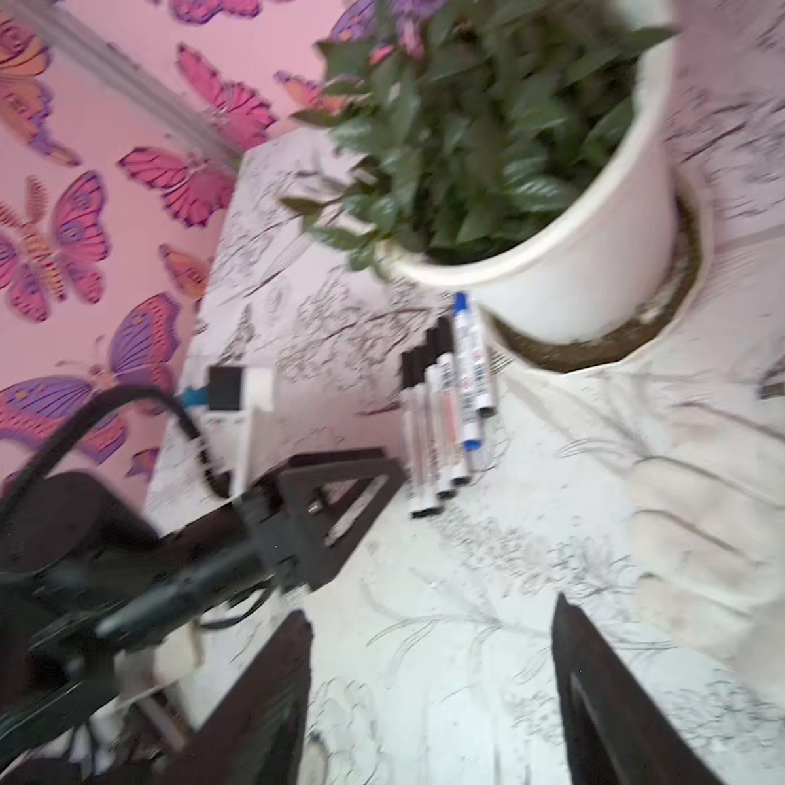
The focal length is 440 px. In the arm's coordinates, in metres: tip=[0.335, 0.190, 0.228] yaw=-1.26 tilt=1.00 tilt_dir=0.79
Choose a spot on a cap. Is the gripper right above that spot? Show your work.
Cap: at (444, 320)
Going straight down, the gripper lands at: (640, 591)
Gap right in the image ≈ -0.126 m
Gap up in the image ≈ 0.201 m
Image right, in the arm's axes = (cos(yaw), sin(yaw)) = (cos(-1.26), sin(-1.26)) = (0.306, -0.952)
Image up, in the arm's axes = (-sin(yaw), cos(yaw)) = (0.952, 0.306)
Move = gap right × image right + gap up × image up = -0.126 × (0.306, -0.952) + 0.201 × (0.952, 0.306) = (0.153, 0.181) m
Goal = tip + move = (0.335, 0.190) + (0.153, 0.181) = (0.488, 0.371) m
Distance to move = √(0.153² + 0.181²) = 0.237 m
Lined up (within 0.02 m)? 0.237 ≥ 0.02, so no
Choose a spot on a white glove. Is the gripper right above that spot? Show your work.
White glove: at (780, 543)
Going straight down, the gripper lands at: (640, 591)
Gap right in the image ≈ 0.069 m
Gap up in the image ≈ 0.022 m
Image right, in the arm's axes = (cos(yaw), sin(yaw)) = (cos(-1.26), sin(-1.26)) = (0.306, -0.952)
Image up, in the arm's axes = (-sin(yaw), cos(yaw)) = (0.952, 0.306)
Move = gap right × image right + gap up × image up = 0.069 × (0.306, -0.952) + 0.022 × (0.952, 0.306) = (0.042, -0.059) m
Goal = tip + move = (0.335, 0.190) + (0.042, -0.059) = (0.377, 0.131) m
Distance to move = √(0.042² + (-0.059)²) = 0.072 m
Lined up (within 0.02 m)? 0.072 ≥ 0.02, so no
